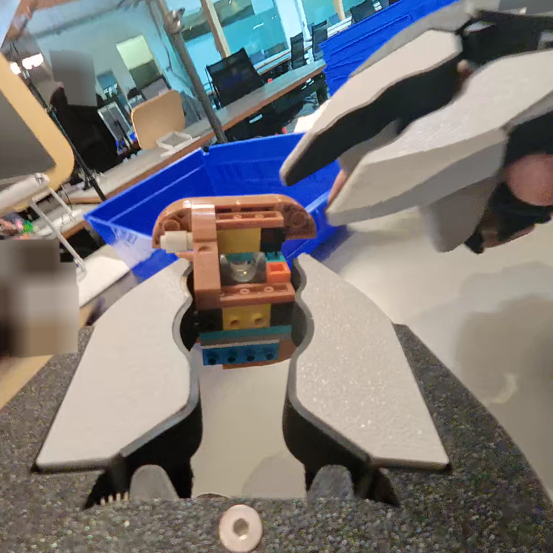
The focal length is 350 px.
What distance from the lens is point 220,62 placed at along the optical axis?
121.75 inches

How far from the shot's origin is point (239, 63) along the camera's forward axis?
3.175m

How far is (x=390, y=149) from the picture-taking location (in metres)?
0.123

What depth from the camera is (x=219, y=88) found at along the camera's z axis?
120.03 inches

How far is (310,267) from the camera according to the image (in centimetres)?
12.0

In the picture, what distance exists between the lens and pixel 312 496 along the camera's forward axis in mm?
56

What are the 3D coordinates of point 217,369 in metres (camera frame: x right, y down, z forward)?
(-0.050, 0.075, 0.281)

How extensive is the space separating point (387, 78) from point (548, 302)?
0.177 m

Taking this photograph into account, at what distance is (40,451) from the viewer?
0.193 ft

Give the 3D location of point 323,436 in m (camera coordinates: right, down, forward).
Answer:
(0.008, 0.030, 0.067)

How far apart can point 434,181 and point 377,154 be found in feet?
0.066

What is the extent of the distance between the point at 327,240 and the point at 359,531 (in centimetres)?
35.2

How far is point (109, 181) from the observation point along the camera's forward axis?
1894mm
